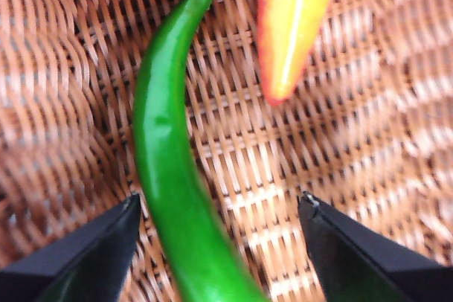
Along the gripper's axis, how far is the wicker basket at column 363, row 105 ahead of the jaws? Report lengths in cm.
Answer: 4.7
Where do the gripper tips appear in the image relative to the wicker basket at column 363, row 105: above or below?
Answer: below
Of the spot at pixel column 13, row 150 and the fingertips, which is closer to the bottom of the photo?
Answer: the fingertips
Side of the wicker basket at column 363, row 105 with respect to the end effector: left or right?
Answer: right
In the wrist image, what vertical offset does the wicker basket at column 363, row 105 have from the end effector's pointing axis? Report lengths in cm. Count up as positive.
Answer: 2.7
